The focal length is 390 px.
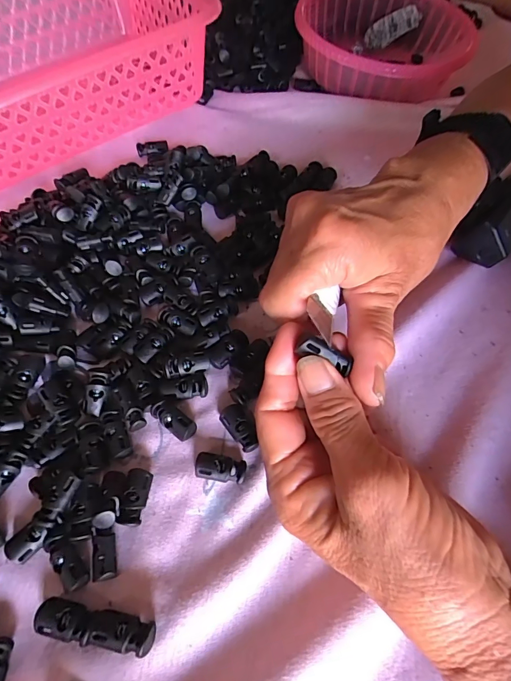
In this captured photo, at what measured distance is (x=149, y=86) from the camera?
12.49 inches

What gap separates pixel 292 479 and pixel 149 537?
0.086m

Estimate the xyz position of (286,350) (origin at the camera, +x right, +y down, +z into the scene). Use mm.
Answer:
(15, 5, 184)

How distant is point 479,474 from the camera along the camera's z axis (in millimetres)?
210

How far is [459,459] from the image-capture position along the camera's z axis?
0.693 ft

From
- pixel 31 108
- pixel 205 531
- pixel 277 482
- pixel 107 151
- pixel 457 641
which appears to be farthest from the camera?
pixel 107 151

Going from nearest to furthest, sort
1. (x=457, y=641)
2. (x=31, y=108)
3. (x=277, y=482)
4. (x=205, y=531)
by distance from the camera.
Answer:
(x=457, y=641) < (x=277, y=482) < (x=205, y=531) < (x=31, y=108)

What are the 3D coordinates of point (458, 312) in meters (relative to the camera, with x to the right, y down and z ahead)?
(0.138, -0.019, 0.263)

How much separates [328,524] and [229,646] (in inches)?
3.16

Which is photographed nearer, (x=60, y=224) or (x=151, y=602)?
(x=151, y=602)

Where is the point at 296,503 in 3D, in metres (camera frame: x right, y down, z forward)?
(0.018, 0.070, 0.167)

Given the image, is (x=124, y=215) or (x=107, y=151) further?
(x=107, y=151)

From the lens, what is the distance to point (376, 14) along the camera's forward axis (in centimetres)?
40.9

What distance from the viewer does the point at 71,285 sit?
261mm

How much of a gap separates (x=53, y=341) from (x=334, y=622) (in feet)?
0.724

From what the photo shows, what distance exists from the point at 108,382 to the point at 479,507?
0.703ft

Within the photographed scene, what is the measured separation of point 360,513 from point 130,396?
0.470ft

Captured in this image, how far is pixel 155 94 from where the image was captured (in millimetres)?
326

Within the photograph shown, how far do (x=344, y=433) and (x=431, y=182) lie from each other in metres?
0.150

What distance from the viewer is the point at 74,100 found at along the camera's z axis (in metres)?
0.291

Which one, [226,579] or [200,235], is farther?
[200,235]

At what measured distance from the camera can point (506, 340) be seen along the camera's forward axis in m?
0.253

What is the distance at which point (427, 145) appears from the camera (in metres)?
0.241
